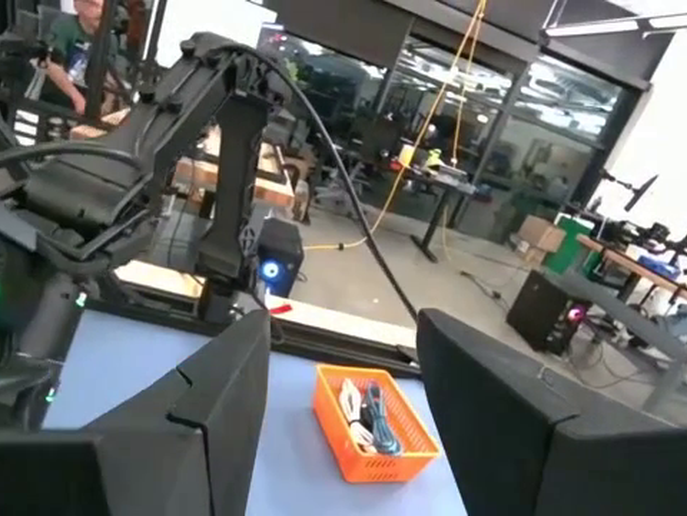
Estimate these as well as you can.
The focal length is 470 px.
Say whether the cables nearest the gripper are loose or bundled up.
They are bundled up.
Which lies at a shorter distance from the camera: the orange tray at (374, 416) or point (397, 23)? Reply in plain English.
Between the orange tray at (374, 416) and point (397, 23), the one closer to the camera is the orange tray at (374, 416).
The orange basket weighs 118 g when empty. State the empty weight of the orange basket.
The orange basket weighs 118 g when empty.
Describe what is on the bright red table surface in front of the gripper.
The table surface is light blue rather than red, and an orange plastic basket sits on it.
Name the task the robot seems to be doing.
Sorting or packing cables
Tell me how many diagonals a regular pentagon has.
A regular pentagon has five diagonals.
